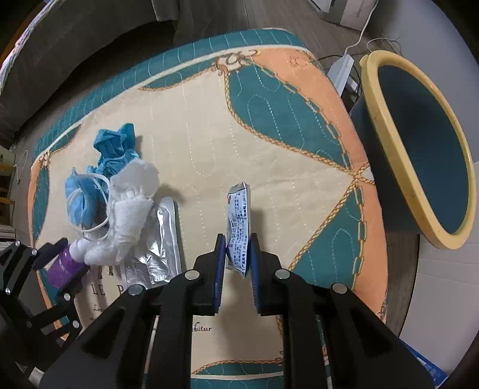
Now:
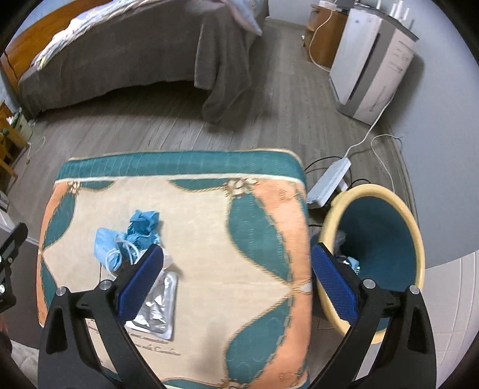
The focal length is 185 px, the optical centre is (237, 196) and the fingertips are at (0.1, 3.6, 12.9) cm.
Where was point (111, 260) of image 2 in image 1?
[77, 208]
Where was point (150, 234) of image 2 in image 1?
[124, 154]
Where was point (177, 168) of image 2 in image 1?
[149, 71]
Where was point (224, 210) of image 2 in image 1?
[220, 91]
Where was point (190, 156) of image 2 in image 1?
[162, 55]
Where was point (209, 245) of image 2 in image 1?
[212, 140]
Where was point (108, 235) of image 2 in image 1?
[73, 178]
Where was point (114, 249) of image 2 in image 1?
[75, 189]
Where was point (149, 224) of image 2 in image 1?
[120, 140]
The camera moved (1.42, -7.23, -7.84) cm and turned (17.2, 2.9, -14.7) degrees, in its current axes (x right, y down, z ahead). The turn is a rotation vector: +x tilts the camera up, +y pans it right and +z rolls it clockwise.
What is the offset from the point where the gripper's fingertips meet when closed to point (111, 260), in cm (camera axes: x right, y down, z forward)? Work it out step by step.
Same point in image 1: (77, 208)
Lens distortion: too large to triangulate
Depth by eye ≈ 17.9 cm
Right of the camera ≈ -15.4 cm
Down from the camera ≈ 7.9 cm
From the fingertips = (right, down, depth) − fingertips = (-15.4, 7.9, 17.9) − (0.1, 3.6, 12.9) = (-15.5, 4.3, 5.0) cm
Would the fingertips close on that exact spot? no
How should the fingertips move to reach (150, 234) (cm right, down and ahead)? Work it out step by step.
Same point in image 1: (124, 154)
Lens distortion: too large to triangulate
Depth by eye ≈ 22.7 cm
Right of the camera ≈ -11.8 cm
Down from the camera ≈ 5.2 cm
From the fingertips = (right, down, depth) − fingertips = (-11.8, 5.2, 22.7) − (0.1, 3.6, 12.9) = (-11.9, 1.6, 9.8) cm
Would the fingertips close on that exact spot? no
